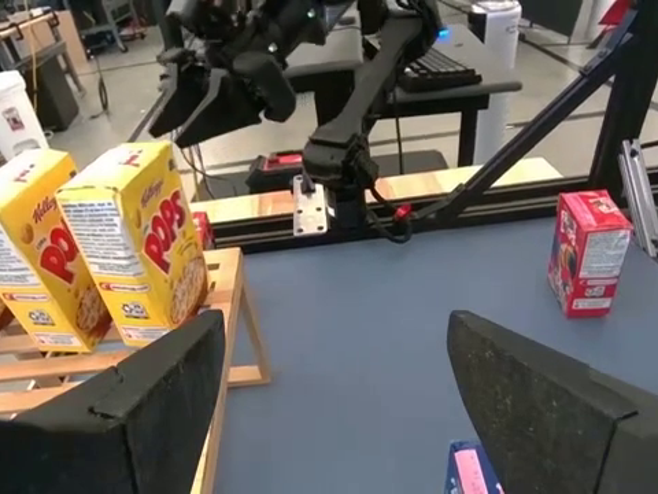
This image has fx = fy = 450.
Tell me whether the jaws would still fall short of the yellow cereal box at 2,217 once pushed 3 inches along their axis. yep
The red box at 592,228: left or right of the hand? right
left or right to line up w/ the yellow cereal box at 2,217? left
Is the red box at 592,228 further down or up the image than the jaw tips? up
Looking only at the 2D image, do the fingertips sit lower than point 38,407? nope
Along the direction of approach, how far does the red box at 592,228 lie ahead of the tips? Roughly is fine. 12 inches
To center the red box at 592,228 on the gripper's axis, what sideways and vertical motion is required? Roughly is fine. right: 11 inches; down: 3 inches
